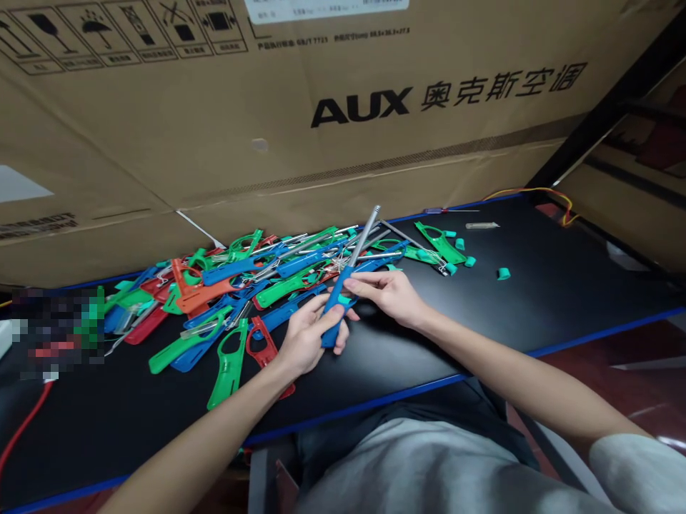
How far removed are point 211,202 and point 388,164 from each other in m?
0.295

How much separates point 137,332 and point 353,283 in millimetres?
387

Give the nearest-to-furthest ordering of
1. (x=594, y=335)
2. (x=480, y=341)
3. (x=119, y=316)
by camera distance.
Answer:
(x=480, y=341), (x=594, y=335), (x=119, y=316)

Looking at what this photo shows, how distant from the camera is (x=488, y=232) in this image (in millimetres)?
463

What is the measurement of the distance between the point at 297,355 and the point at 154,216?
1.167ft

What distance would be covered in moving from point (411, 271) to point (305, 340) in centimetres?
25.3

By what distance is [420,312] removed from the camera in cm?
27.4

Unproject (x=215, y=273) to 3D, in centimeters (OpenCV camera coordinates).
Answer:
(-20.7, 3.5, 38.3)

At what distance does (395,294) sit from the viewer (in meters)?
0.274

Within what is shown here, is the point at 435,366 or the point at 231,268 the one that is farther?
the point at 231,268

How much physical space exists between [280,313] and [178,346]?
15.3 cm

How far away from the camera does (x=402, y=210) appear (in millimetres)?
507

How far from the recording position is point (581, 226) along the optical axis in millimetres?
464

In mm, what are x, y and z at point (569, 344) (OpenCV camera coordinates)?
(331, 168, 314)

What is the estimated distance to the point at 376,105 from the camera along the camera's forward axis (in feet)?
0.932

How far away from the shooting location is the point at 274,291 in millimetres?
400

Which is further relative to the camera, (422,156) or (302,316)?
(422,156)

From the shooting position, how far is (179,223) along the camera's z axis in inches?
15.51

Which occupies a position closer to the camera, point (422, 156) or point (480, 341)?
point (480, 341)

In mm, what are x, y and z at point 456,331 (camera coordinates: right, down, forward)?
(138, 119, 267)

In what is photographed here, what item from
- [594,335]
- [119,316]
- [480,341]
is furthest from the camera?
[119,316]

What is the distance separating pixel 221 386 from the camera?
1.061 ft

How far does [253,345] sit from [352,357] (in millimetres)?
157
